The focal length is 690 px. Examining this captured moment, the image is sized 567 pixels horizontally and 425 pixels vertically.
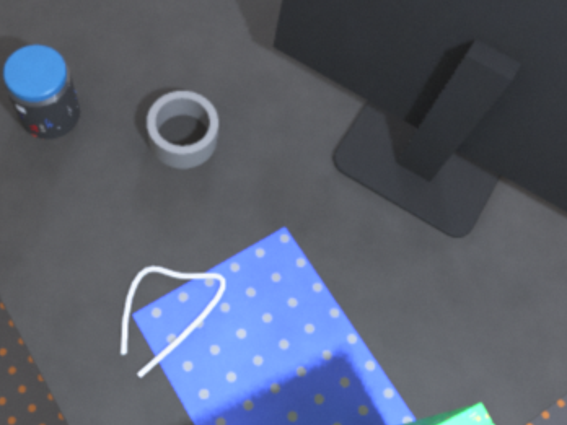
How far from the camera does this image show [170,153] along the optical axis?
0.934 meters

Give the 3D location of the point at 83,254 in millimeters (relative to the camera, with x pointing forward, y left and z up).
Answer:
(909, 269, -57)

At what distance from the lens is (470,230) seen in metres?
0.985

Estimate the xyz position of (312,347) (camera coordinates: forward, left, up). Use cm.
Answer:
(90.5, -3.6, -17.6)

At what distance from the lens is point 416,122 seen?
95.2 centimetres

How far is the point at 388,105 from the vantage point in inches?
37.44

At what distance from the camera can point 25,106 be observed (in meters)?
0.874

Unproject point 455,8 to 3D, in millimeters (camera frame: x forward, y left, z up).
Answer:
(750, -182, 217)

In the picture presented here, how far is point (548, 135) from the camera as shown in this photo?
0.839 meters

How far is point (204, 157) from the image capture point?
0.967 meters

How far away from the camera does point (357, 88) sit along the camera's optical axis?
3.139ft

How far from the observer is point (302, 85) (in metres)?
1.049
